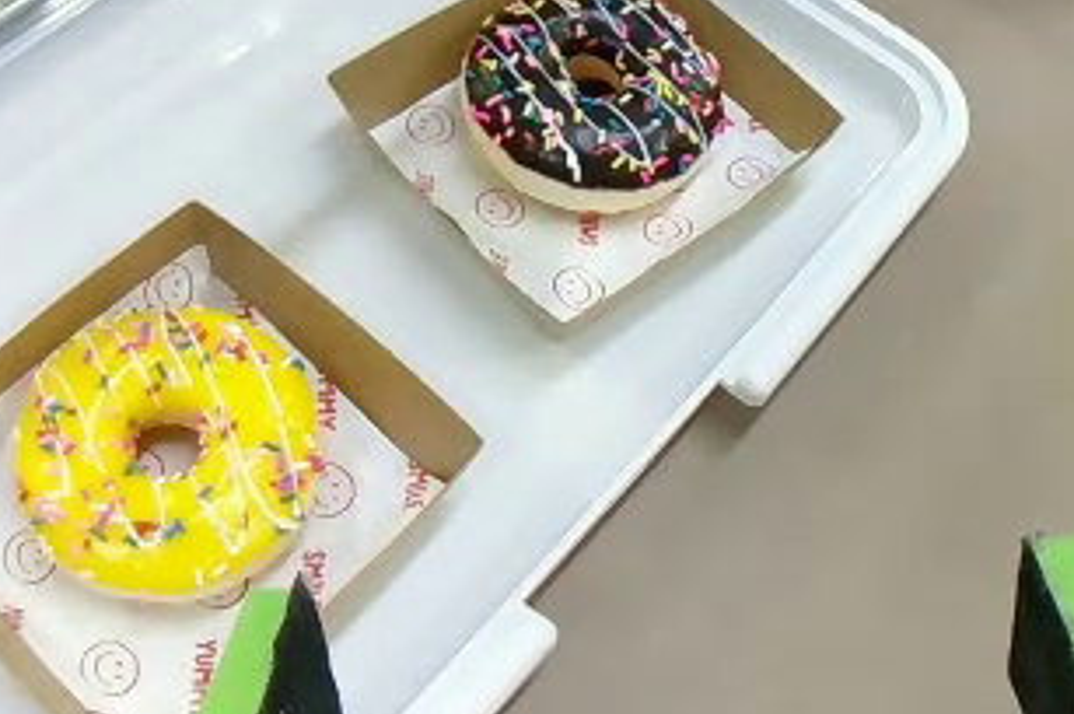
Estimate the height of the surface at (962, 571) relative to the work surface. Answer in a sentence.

It's 0 cm up.

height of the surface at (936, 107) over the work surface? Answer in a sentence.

Its height is 3 cm.

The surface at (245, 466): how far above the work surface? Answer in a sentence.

It's 4 cm up.

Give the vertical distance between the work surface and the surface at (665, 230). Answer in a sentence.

It's 2 cm up.

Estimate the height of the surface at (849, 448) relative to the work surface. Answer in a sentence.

It's 0 cm up.

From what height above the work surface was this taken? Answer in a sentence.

It's 38 cm up.

